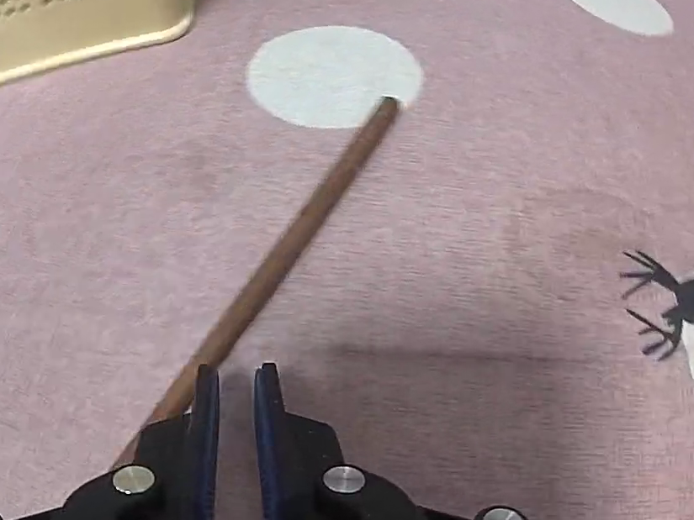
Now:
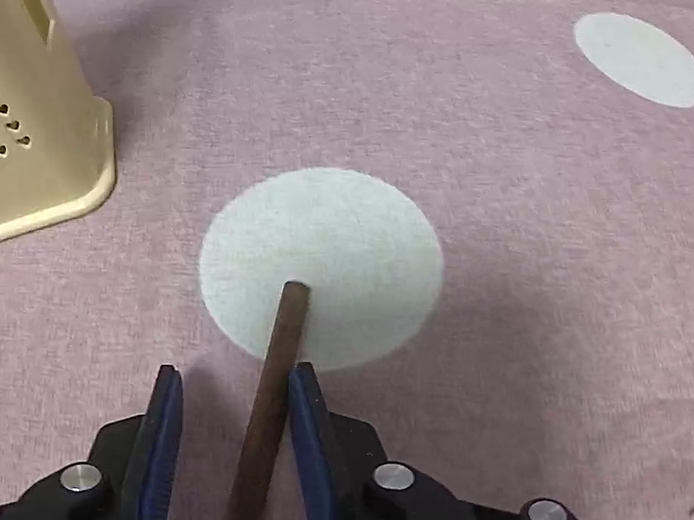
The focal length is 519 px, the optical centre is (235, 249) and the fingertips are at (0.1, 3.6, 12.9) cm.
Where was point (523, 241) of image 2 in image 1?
[486, 79]
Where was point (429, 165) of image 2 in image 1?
[423, 32]
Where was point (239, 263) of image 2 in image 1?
[277, 69]
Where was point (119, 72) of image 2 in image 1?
out of view
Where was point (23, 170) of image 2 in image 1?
[129, 1]
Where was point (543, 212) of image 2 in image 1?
[504, 67]
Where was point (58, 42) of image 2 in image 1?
out of view
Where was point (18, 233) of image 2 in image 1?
[112, 52]
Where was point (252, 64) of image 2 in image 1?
out of view
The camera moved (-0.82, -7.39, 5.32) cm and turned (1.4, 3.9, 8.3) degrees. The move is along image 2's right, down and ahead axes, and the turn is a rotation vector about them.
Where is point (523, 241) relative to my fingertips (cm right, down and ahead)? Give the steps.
Match in image 1: (486, 79)
Lens distortion: too large to triangulate
Depth ≈ 13.7 cm
Right of the camera ≈ 8.6 cm
Down from the camera ≈ -0.2 cm
Offset = (right, down, depth) − fingertips = (8.6, -0.2, 13.7) − (0.1, 3.6, 12.9) = (8.5, -3.8, 0.8) cm
Is that point where the fingertips would close? no
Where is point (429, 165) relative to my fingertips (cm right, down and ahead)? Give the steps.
Match in image 1: (423, 32)
Lens distortion: too large to triangulate
Depth ≈ 15.8 cm
Right of the camera ≈ 6.3 cm
Down from the camera ≈ -2.7 cm
Offset = (right, down, depth) − fingertips = (6.3, -2.7, 15.8) − (0.1, 3.6, 12.9) = (6.2, -6.3, 2.9) cm
Is that point where the fingertips would close? no
